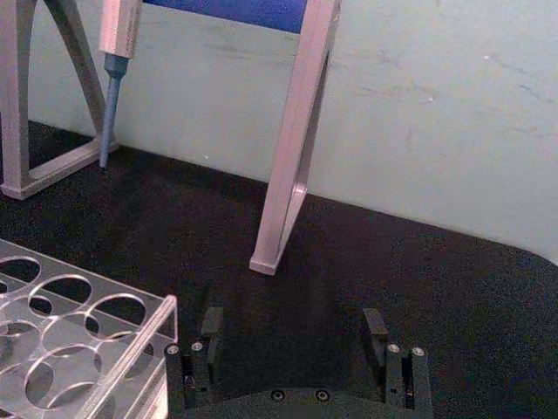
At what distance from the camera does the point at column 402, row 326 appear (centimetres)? 30.3 cm
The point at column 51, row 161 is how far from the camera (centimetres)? 40.7 cm
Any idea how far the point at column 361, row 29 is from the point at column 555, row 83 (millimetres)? 207 mm
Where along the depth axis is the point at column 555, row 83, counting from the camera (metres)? 0.351 m
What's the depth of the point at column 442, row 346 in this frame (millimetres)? 292 mm
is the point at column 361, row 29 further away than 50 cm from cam no
